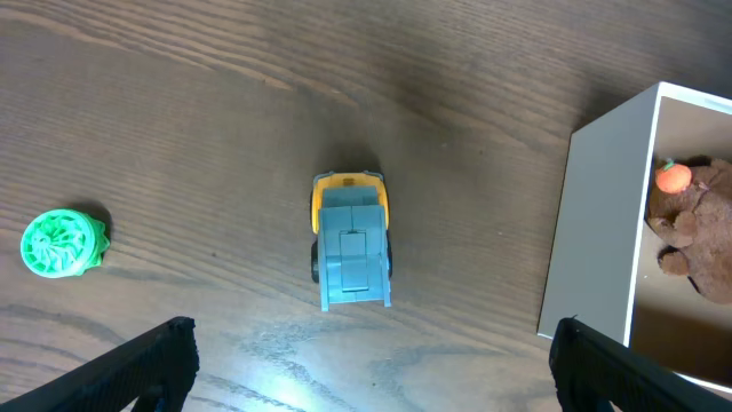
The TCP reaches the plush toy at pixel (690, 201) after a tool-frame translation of 0.246 metres right, 0.048 metres down and 0.183 metres forward.
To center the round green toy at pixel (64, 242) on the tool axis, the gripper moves 0.229 metres left and 0.074 metres down.
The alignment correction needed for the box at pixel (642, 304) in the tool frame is 0.239 metres right and 0.146 metres down.
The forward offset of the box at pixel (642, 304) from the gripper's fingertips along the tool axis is 0.181 metres.
